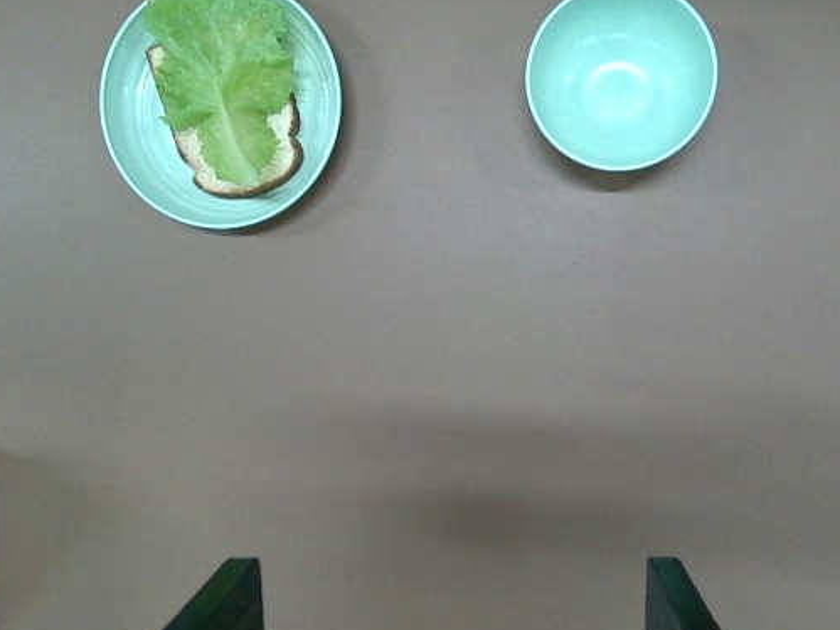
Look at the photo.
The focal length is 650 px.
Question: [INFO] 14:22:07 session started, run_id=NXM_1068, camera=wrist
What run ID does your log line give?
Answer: NXM_1068

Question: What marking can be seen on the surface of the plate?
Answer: Concentric circular ridges

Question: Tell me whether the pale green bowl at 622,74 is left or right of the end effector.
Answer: I'd say right.

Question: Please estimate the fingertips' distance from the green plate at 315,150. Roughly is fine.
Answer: 44 cm away.

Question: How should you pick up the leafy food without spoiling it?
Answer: Pinch it gently with light force so the soft leaf doesn't tear or get crushed.

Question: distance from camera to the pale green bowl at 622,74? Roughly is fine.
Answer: 50 cm or so.

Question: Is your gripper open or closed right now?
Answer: Open

